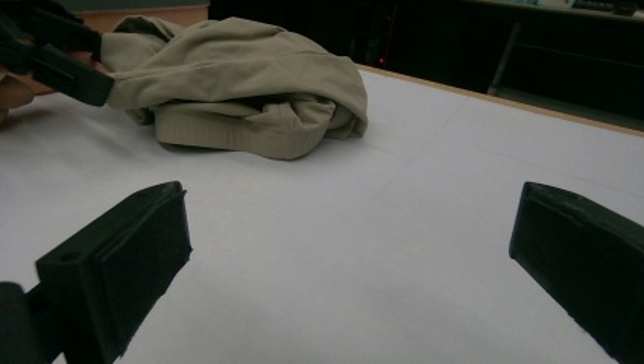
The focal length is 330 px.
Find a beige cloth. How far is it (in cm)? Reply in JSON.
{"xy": [237, 87], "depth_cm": 24.1}
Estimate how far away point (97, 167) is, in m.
0.234
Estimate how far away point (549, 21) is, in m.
1.036
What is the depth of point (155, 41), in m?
0.288
